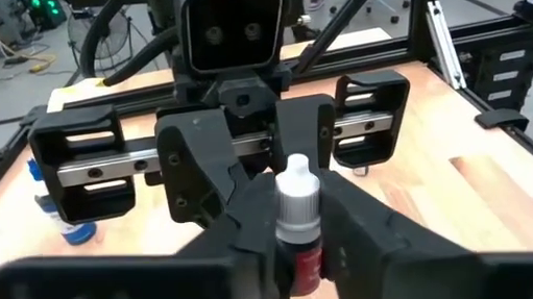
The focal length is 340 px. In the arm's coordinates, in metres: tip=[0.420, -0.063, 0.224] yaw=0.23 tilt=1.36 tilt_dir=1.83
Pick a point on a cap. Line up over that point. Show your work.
Cap: at (297, 183)
Spot straight below the gripper: (293, 179)
Gap right in the picture ≈ 0.001 m
Gap up in the picture ≈ -0.009 m
Picture right, in the arm's axes = (cos(yaw), sin(yaw)) = (cos(0.23), sin(0.23)) = (0.974, 0.228)
Picture up, in the arm's axes = (-sin(yaw), cos(yaw)) = (-0.228, 0.974)
Move = gap right × picture right + gap up × picture up = 0.001 × (0.974, 0.228) + (-0.009) × (-0.228, 0.974) = (0.003, -0.009) m
New position = tip + move = (0.420, -0.063) + (0.003, -0.009) = (0.423, -0.072) m
Distance to move = √(0.003² + (-0.009)²) = 0.009 m
Lined up before the move (within 0.02 m)? 0.009 < 0.02, so yes
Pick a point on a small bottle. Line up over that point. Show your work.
Small bottle: at (77, 233)
Spot straight below the gripper: (293, 179)
Gap right in the picture ≈ -0.244 m
Gap up in the picture ≈ 0.163 m (measured in the arm's xy plane; from this camera angle, the point appears below the landing spot)
Picture right, in the arm's axes = (cos(yaw), sin(yaw)) = (cos(0.23), sin(0.23)) = (0.974, 0.228)
Picture up, in the arm's axes = (-sin(yaw), cos(yaw)) = (-0.228, 0.974)
Move = gap right × picture right + gap up × picture up = -0.244 × (0.974, 0.228) + 0.163 × (-0.228, 0.974) = (-0.275, 0.103) m
New position = tip + move = (0.420, -0.063) + (-0.275, 0.103) = (0.145, 0.040) m
Distance to move = √((-0.275)² + 0.103²) = 0.294 m
Lined up before the move (within 0.02 m)? 0.294 ≥ 0.02, so no
